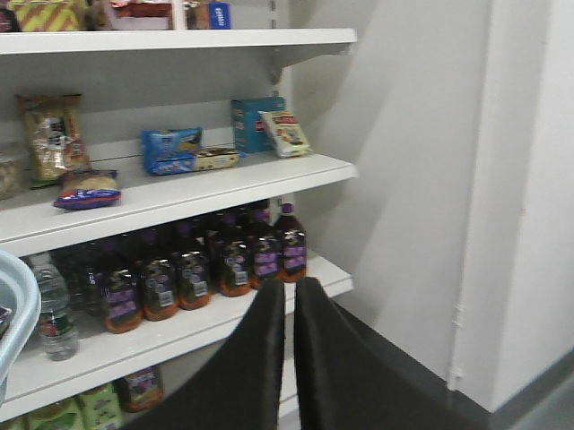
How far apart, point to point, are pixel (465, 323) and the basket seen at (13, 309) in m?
Roughly 1.008 m
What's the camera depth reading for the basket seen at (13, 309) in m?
Roughly 0.308 m
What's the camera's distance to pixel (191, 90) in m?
Roughly 1.224 m
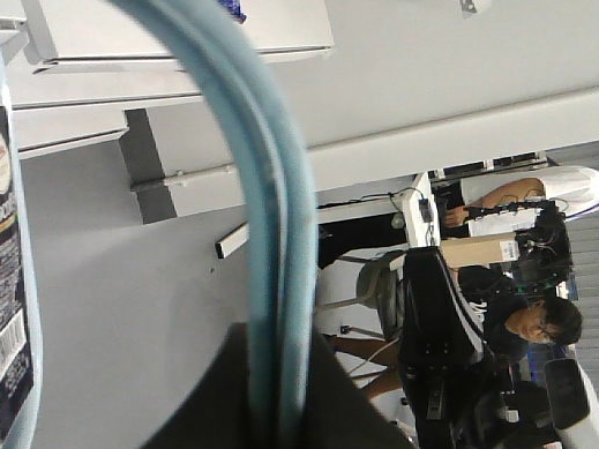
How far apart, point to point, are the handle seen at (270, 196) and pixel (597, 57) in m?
Roughly 1.337 m
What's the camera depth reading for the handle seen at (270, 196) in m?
Roughly 0.086 m
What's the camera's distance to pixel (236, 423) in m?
Roughly 0.077 m
